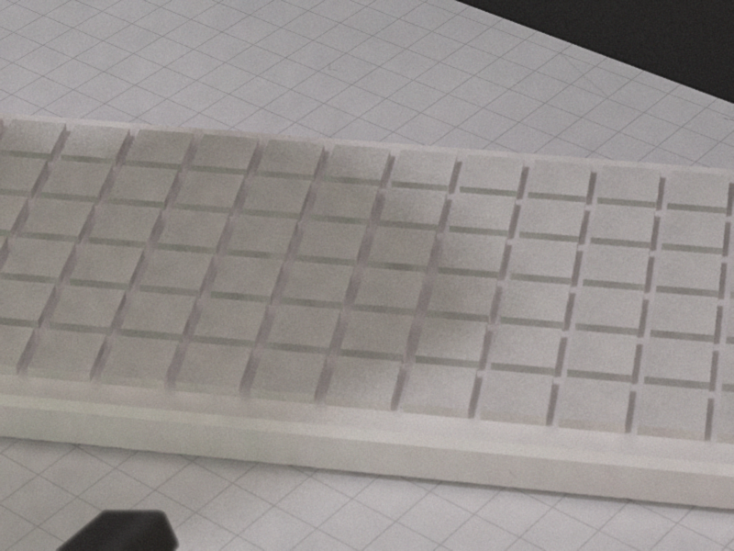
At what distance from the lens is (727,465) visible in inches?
21.88

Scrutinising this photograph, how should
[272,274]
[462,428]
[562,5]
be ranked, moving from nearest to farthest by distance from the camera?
[462,428], [272,274], [562,5]

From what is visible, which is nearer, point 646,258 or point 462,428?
point 462,428

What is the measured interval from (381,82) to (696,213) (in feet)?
0.430

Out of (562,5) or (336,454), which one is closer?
(336,454)

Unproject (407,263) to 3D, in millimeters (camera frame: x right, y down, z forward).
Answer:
(11, -3, 619)

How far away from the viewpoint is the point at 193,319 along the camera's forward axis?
606mm

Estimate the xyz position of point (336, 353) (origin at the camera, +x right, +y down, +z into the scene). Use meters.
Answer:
(-0.008, 0.020, 0.594)

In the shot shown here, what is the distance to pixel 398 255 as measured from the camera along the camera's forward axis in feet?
2.040

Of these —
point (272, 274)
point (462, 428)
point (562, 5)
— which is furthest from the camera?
point (562, 5)

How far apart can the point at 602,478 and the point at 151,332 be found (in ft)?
0.398

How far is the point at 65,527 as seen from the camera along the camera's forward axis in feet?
1.851

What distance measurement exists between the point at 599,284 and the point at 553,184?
46 mm

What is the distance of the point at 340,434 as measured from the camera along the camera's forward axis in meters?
0.570

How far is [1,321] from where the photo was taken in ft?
1.985

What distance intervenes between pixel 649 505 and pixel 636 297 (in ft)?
0.206

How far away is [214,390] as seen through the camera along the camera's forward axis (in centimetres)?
58.1

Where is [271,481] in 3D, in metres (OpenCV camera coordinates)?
(-0.023, 0.050, 0.576)

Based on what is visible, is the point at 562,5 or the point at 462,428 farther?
the point at 562,5

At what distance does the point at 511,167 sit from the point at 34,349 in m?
0.145

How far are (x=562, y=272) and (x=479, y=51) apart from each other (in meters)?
0.143

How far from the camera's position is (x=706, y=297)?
1.980 ft

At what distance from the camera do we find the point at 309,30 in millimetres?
751
